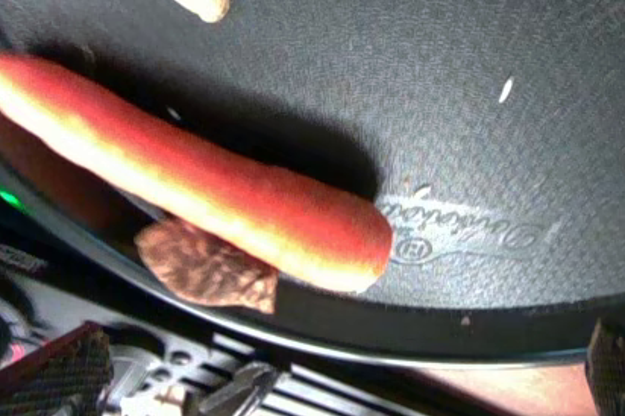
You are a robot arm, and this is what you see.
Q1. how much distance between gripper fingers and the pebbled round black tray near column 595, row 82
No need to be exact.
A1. I estimate 11 cm.

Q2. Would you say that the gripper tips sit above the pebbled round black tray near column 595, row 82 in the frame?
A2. No.

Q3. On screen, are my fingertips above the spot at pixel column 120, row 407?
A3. Yes.

